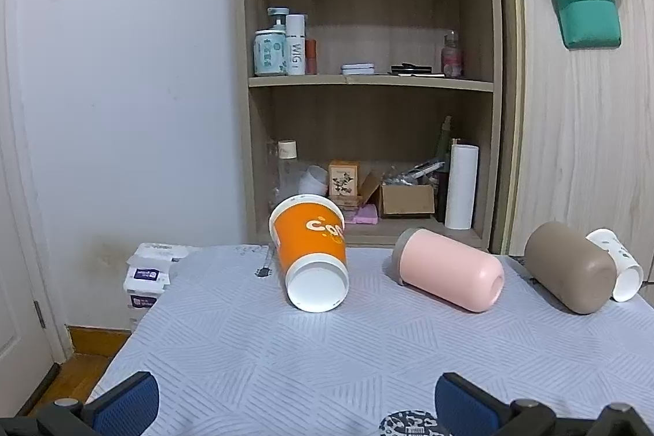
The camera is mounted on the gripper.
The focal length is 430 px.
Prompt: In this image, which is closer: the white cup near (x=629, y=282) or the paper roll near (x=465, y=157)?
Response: the white cup

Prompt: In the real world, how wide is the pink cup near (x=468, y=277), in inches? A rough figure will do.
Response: 2 in

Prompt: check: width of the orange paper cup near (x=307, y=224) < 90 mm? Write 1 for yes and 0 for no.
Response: 1

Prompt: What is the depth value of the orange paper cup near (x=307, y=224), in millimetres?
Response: 447 mm

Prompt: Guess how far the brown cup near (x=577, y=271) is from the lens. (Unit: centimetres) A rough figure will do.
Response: 37 cm

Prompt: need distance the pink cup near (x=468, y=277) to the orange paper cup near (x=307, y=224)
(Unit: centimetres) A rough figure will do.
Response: 17 cm

